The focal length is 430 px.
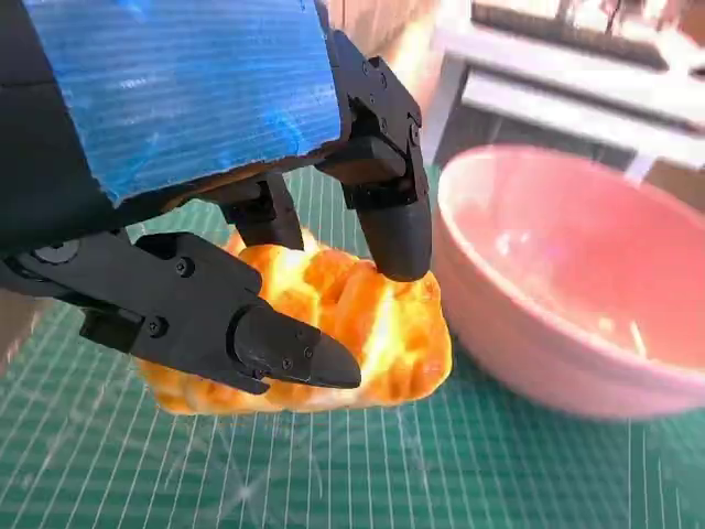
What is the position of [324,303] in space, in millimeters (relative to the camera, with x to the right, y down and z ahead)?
(-9, 12, 149)

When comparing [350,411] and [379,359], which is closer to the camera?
[379,359]

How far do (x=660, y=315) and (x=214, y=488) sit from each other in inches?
11.23

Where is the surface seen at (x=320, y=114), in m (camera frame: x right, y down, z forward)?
(-0.005, -0.026, 0.072)

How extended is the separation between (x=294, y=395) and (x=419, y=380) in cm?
4.4

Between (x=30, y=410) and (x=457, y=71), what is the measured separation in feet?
3.193

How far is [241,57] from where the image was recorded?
0.198ft

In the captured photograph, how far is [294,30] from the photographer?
0.218 ft

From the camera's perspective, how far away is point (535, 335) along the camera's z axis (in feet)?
0.622

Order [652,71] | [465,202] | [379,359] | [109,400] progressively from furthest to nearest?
[652,71]
[465,202]
[109,400]
[379,359]

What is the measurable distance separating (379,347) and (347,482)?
99mm

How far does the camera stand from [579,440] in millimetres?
251

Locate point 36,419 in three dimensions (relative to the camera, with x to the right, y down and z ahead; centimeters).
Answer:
(-14.5, 7.0, 19.8)

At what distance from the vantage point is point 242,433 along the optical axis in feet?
0.698

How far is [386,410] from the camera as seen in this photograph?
9.41 inches

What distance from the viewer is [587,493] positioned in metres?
0.227

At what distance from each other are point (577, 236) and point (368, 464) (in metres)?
0.226

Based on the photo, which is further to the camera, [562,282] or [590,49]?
[590,49]

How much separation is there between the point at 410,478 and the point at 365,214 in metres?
0.149

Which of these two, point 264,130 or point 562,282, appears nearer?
point 264,130

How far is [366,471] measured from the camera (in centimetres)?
21.1

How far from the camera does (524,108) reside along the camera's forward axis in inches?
36.15

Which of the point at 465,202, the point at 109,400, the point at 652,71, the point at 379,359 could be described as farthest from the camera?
the point at 652,71
